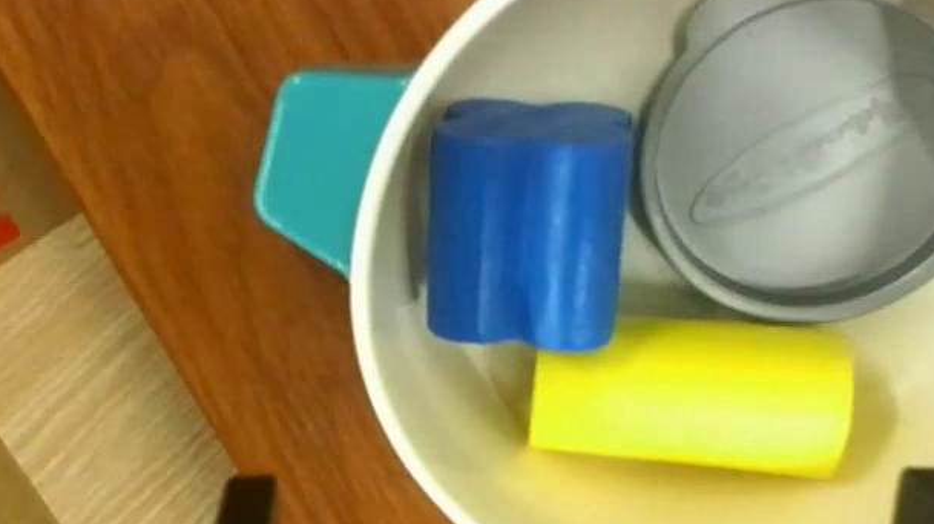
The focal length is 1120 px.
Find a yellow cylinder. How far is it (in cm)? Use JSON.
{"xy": [704, 391], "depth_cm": 21.9}
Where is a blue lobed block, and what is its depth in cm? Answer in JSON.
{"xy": [528, 158], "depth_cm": 19.4}
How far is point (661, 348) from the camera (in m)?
0.224
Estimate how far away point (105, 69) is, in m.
0.248
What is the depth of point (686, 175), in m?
0.229
